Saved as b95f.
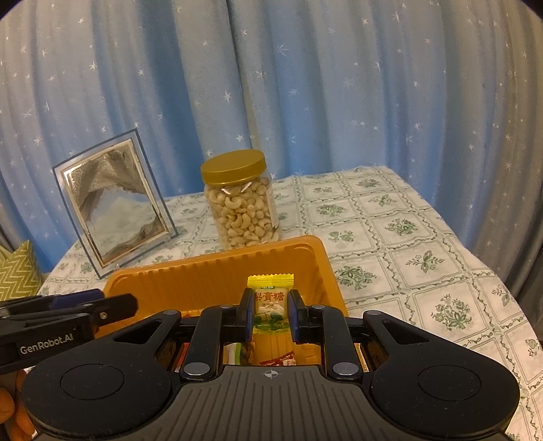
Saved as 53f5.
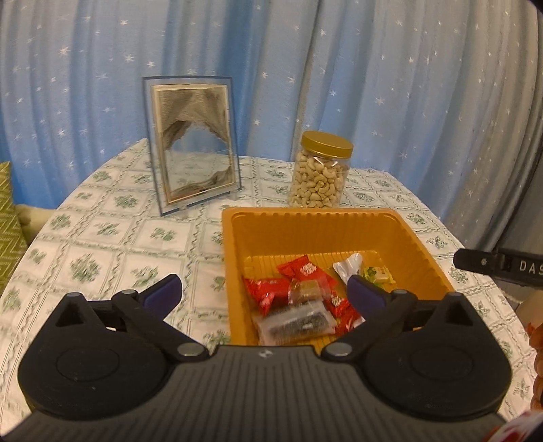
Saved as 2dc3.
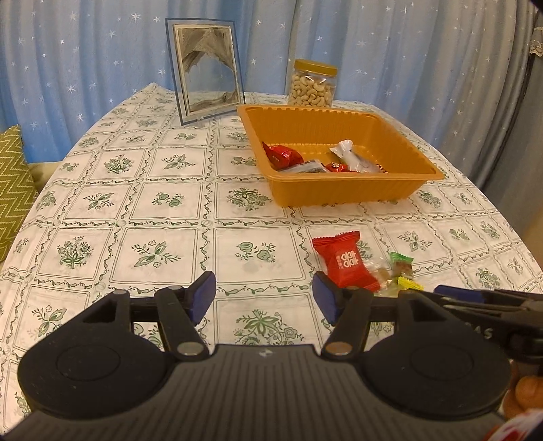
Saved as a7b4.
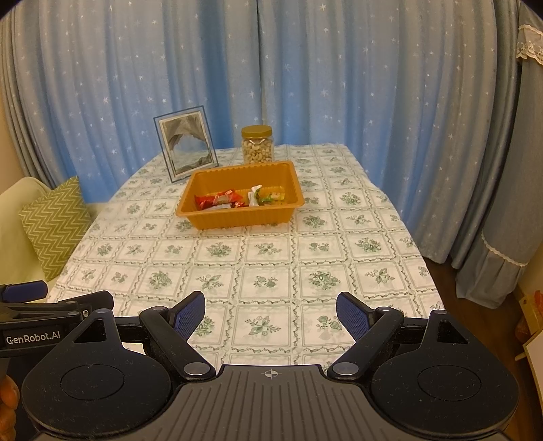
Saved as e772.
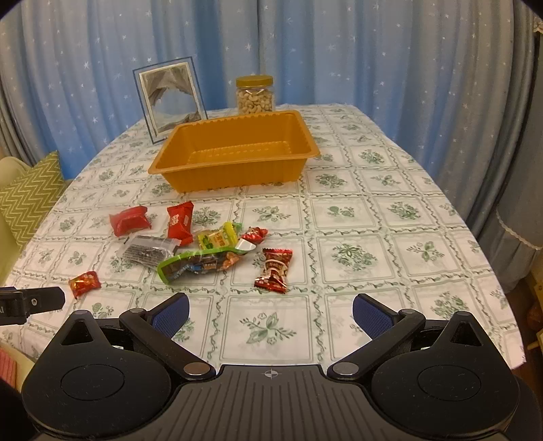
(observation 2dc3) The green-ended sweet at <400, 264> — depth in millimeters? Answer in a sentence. Along the camera's viewing axis, the green-ended sweet at <400, 264> is 233mm out.
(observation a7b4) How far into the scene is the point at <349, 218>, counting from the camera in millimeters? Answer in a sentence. The camera sees the point at <349, 218> at a depth of 562mm.
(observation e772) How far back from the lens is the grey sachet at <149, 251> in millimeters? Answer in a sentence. The photo places the grey sachet at <149, 251> at a depth of 291mm.
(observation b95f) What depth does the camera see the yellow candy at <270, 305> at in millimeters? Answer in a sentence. In camera coordinates, the yellow candy at <270, 305> has a depth of 134mm.
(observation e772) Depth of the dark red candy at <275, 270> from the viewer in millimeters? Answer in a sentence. Looking through the camera, the dark red candy at <275, 270> is about 269mm away.
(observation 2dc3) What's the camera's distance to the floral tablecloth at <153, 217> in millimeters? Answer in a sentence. Measured from the camera, the floral tablecloth at <153, 217> is 269mm away.
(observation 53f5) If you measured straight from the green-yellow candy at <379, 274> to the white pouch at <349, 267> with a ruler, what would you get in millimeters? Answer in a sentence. The actual distance between the green-yellow candy at <379, 274> and the white pouch at <349, 267> is close to 53mm.
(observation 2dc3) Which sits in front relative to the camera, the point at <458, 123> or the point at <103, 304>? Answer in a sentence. In the depth comparison of the point at <458, 123> and the point at <103, 304>, the closer one is the point at <103, 304>.
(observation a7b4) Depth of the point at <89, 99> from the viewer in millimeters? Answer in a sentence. Seen from the camera, the point at <89, 99> lies at a depth of 844mm.
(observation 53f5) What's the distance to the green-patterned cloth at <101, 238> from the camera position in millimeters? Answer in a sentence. From where the picture was taken, the green-patterned cloth at <101, 238> is about 325mm away.
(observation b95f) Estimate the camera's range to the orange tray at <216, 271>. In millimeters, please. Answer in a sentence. From where the picture was taken, the orange tray at <216, 271> is about 280mm away.
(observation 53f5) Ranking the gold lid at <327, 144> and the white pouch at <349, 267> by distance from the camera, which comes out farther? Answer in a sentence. Comparing the gold lid at <327, 144> with the white pouch at <349, 267>, the object at greater depth is the gold lid.
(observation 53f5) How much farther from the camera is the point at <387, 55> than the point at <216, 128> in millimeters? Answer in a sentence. Relative to the camera, the point at <387, 55> is deeper than the point at <216, 128> by 141mm.
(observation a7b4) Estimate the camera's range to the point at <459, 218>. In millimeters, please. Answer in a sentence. In camera coordinates, the point at <459, 218> has a depth of 1148mm.
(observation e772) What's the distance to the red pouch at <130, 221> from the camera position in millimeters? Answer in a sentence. The camera is separated from the red pouch at <130, 221> by 333mm.
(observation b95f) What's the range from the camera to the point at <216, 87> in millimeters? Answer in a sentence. The camera sees the point at <216, 87> at a depth of 493mm.
